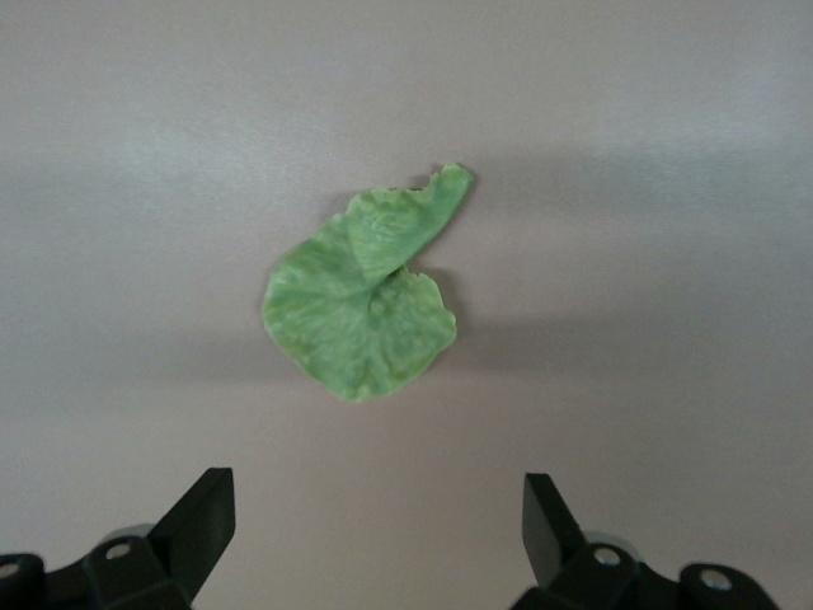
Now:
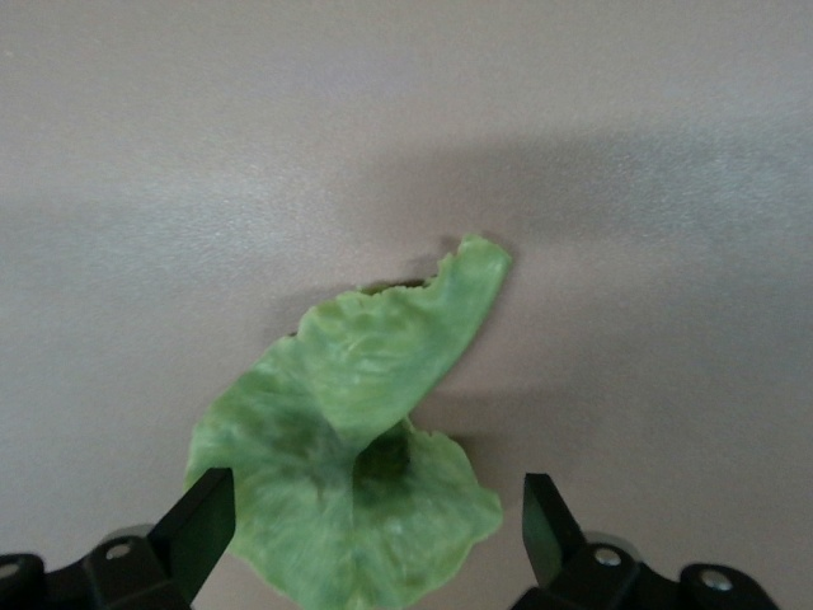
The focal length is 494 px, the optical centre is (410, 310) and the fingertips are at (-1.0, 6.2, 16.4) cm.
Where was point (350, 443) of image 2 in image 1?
[371, 278]
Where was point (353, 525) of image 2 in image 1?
[366, 338]
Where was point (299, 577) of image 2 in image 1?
[329, 372]
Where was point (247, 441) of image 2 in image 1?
[305, 280]
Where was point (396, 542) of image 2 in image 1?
[391, 350]
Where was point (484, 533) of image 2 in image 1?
[445, 345]
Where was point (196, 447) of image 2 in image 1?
[273, 284]
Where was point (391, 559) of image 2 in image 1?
[387, 361]
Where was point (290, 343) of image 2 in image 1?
[340, 217]
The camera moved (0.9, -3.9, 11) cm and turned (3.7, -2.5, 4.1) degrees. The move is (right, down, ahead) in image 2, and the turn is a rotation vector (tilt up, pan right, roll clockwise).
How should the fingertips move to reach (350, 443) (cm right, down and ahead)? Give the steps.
In image 1: (371, 278)
Lens distortion: small
Without the rotation = (371, 278) rotated by (-3.7, 2.5, -4.1) degrees = (392, 312)
Shift in y = 312 - 443 = -131 px
Pixels from centre = 312 - 310 = 2 px
Depth = (focal length * move down - pixels from centre * move ahead) / shift = (494 * (-3.9) - 2 * 11) / (-131) = (-1926.6 - 22) / (-131) = -1948.6 / (-131) = 14.9 cm
Right of the camera = (x - centre x) * depth / focal length = (350 - 410) * 14.9 / 494 = -1.8 cm
Down from the camera = (y - centre y) * depth / focal length = (443 - 310) * 14.9 / 494 = 4.0 cm
From the fingertips = (right, down, depth) - fingertips = (-1.8, 4.0, 14.9) - (-1.0, 6.2, 16.4) = (-0.8, -2.2, -1.5) cm
Between the fingers? no
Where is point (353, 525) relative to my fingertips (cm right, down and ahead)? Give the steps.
In image 1: (366, 338)
Lens distortion: small
Without the rotation = (366, 338) rotated by (-3.7, 2.5, -4.1) degrees = (391, 372)
Shift in y = 372 - 525 = -153 px
Pixels from centre = 372 - 310 = 62 px
Depth = (focal length * move down - pixels from centre * move ahead) / shift = (494 * (-3.9) - 62 * 11) / (-153) = (-1926.6 - 682) / (-153) = -2608.6 / (-153) = 17.0 cm
Right of the camera = (x - centre x) * depth / focal length = (353 - 410) * 17.0 / 494 = -2.0 cm
Down from the camera = (y - centre y) * depth / focal length = (525 - 310) * 17.0 / 494 = 7.4 cm
From the fingertips = (right, down, depth) - fingertips = (-2.0, 7.4, 17.0) - (-1.0, 6.2, 16.4) = (-1.0, 1.2, 0.6) cm
Between the fingers? maybe
